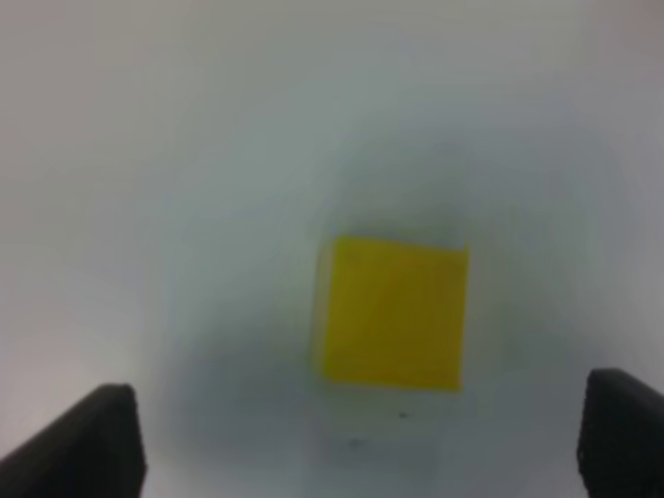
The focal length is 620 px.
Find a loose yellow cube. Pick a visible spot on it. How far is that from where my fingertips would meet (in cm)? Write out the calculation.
Where the fingertips would meet: at (354, 413), depth ≈ 12.0 cm
Loose yellow cube: at (392, 311), depth ≈ 16.7 cm
Forward = object depth - fingertip depth = 16.7 - 12.0 = 4.7 cm
Right of the fingertips ≈ 1.2 cm
Down from the fingertips ≈ -1.5 cm
Distance = √(forward² + right² + down²) = √(4.7² + 1.2² + (-1.5)²) = 5.1 cm
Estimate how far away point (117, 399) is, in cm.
10.8
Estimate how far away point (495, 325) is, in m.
0.212
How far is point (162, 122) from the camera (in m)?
0.204
